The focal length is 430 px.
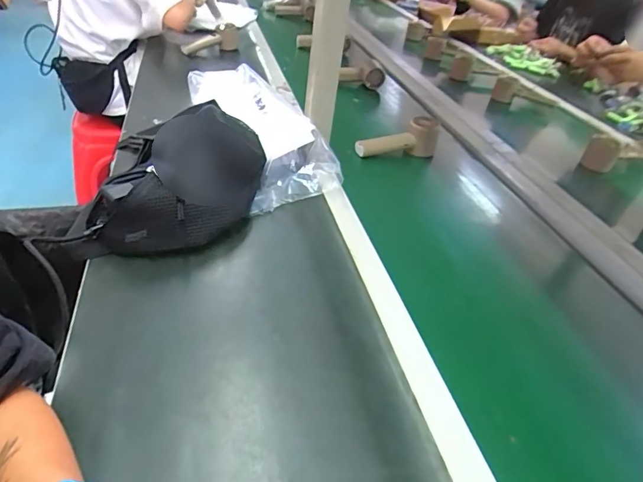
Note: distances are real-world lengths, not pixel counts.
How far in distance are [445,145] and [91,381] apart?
73.7cm

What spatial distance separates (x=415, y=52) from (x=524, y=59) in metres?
0.35

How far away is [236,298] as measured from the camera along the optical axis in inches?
18.68

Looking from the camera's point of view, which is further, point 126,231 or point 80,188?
point 80,188

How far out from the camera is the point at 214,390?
15.05 inches

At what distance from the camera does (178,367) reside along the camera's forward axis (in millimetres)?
396

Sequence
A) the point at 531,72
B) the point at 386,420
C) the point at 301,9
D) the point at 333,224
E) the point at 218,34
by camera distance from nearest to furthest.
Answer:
the point at 386,420
the point at 333,224
the point at 218,34
the point at 531,72
the point at 301,9

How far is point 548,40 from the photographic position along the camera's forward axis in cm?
165.4

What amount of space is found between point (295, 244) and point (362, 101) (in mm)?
617

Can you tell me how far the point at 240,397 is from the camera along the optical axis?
38.1 centimetres

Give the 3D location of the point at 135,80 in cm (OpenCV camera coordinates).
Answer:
(-51.6, -44.5, 119.2)

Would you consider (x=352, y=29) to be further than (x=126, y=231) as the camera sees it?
Yes

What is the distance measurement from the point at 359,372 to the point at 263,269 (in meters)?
0.18

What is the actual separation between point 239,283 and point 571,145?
103.9cm

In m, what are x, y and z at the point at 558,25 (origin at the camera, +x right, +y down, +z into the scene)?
(0.911, -0.831, 1.653)

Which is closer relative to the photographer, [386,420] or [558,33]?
[386,420]

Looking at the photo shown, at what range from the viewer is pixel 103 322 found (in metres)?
0.43

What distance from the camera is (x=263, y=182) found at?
0.64 metres

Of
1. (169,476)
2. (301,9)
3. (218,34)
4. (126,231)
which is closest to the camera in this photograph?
(169,476)

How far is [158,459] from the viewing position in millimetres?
331

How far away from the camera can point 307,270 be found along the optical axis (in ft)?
1.68

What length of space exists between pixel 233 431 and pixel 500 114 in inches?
42.02

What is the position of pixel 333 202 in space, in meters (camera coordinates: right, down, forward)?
(0.018, -0.055, 0.623)
